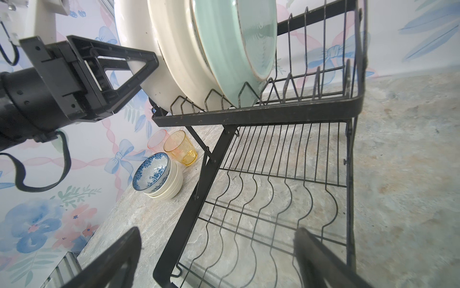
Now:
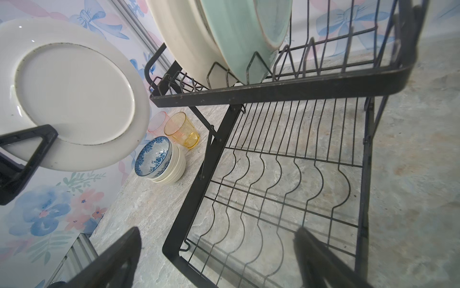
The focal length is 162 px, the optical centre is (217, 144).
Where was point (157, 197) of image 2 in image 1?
[152, 214]
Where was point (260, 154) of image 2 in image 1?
[253, 175]
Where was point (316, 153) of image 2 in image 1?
[304, 174]
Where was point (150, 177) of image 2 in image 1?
[147, 192]
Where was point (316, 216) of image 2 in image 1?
hidden
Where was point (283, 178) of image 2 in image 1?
[276, 195]
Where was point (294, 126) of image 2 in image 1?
[285, 147]
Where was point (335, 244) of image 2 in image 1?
hidden
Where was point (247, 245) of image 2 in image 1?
[241, 264]
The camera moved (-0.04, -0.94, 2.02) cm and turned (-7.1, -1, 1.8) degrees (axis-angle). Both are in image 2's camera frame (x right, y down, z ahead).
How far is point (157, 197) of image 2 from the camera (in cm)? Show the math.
Match in image 1: (152, 214)
Lens distortion: small
Corrected for the turn = (152, 214) rotated by (7.1, 1, -1.8) degrees = (160, 193)
Shift in y = 193 - 197 = -4 px, too small to triangulate
Depth by eye ≈ 48.8 cm
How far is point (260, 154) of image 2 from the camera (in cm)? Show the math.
Match in image 1: (253, 175)
Lens distortion: small
Corrected for the turn = (253, 175) rotated by (7.1, 1, -1.8) degrees = (256, 153)
Shift in x = 256 - 260 = -4 px, too small to triangulate
Depth by eye ≈ 38.1 cm
